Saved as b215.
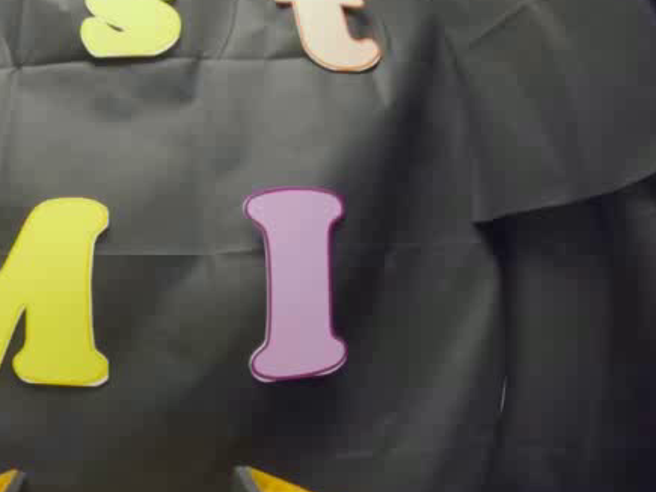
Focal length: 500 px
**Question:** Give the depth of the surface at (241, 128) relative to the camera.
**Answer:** roughly 0.736 m

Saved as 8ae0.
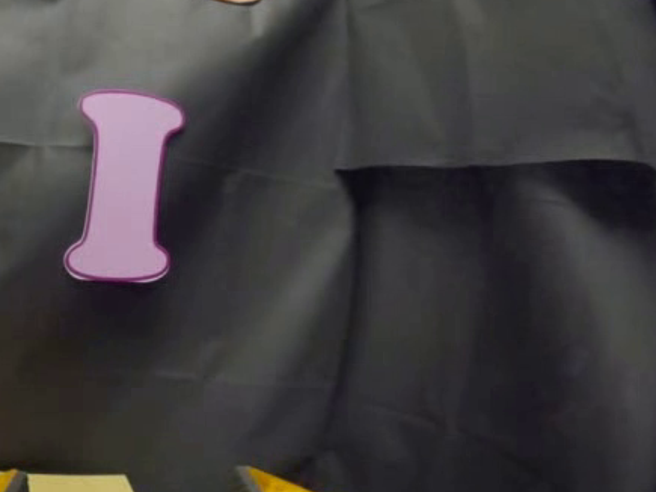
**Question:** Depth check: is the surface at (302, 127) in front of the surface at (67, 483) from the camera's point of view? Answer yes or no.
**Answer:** no

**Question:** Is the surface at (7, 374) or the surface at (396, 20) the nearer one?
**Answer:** the surface at (7, 374)

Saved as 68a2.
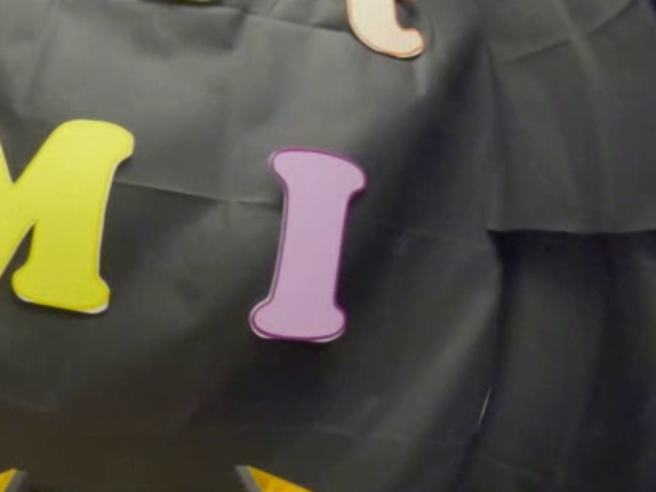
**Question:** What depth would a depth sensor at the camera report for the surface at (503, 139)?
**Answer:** roughly 0.922 m

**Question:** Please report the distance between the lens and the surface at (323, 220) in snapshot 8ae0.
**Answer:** roughly 0.910 m

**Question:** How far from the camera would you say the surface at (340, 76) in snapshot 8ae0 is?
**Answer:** roughly 0.953 m

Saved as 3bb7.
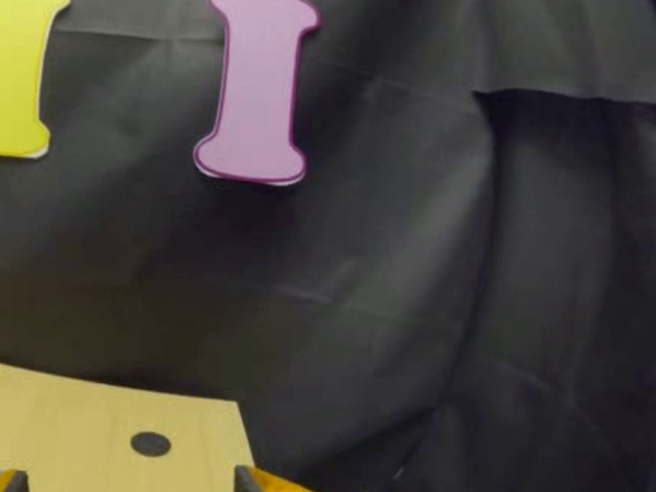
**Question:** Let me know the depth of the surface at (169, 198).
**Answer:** roughly 0.659 m

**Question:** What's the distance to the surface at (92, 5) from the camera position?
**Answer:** roughly 0.578 m

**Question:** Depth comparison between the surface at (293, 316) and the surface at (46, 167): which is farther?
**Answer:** the surface at (293, 316)

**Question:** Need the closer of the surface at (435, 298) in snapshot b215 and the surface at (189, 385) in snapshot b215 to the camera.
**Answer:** the surface at (189, 385) in snapshot b215

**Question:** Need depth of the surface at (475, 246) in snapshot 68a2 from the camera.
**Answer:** roughly 0.859 m

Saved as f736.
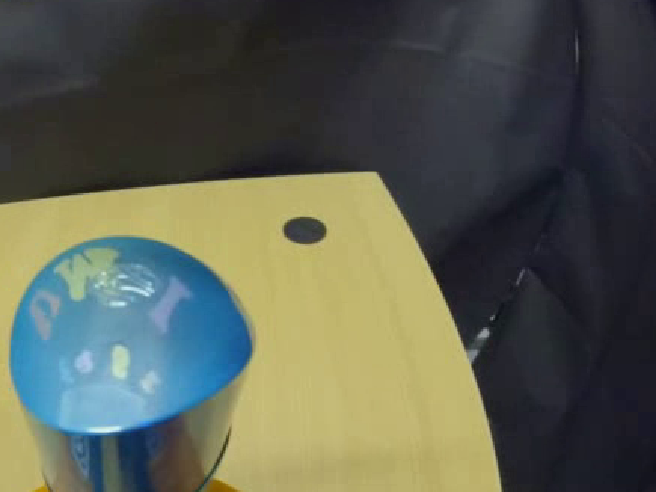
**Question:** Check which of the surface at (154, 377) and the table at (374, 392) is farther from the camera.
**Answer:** the table at (374, 392)

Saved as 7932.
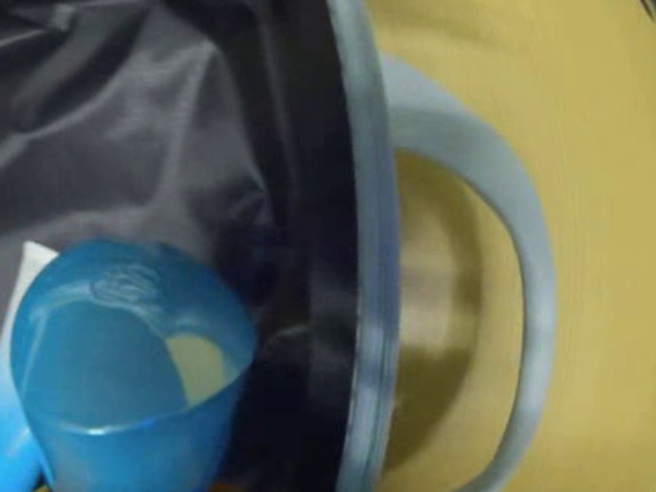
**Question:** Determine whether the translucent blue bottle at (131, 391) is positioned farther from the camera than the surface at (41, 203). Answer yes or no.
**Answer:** no

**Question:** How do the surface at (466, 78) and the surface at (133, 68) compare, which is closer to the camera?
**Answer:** the surface at (133, 68)

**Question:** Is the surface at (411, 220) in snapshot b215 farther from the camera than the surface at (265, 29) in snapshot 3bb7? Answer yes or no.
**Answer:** yes

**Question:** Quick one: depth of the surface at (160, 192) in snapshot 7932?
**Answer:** roughly 0.175 m

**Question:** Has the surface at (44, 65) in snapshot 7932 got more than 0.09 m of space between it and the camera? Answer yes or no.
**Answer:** yes

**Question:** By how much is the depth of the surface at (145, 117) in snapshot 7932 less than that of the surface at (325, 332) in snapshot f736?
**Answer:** 0.332 m

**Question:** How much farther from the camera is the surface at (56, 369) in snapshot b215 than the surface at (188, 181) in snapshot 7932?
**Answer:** 0.416 m

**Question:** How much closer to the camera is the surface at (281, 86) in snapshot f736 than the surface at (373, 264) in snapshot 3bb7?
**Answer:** 0.110 m

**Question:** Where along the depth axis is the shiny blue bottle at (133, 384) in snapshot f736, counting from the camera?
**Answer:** roughly 0.056 m

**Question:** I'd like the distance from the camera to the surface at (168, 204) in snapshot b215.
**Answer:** roughly 0.677 m

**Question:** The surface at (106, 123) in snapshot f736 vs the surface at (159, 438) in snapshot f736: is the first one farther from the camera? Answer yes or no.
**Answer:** yes

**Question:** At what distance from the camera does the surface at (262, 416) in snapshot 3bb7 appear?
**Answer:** roughly 0.781 m

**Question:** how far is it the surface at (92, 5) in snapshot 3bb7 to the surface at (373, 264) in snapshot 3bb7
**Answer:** roughly 0.599 m

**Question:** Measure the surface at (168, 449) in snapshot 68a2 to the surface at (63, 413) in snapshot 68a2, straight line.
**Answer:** roughly 0.173 m

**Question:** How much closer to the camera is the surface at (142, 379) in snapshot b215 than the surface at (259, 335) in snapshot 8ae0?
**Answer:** 0.199 m

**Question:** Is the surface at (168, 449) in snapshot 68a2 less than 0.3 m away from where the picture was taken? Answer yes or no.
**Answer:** no

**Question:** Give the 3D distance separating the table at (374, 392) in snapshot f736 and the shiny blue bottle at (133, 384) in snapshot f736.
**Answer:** roughly 0.418 m

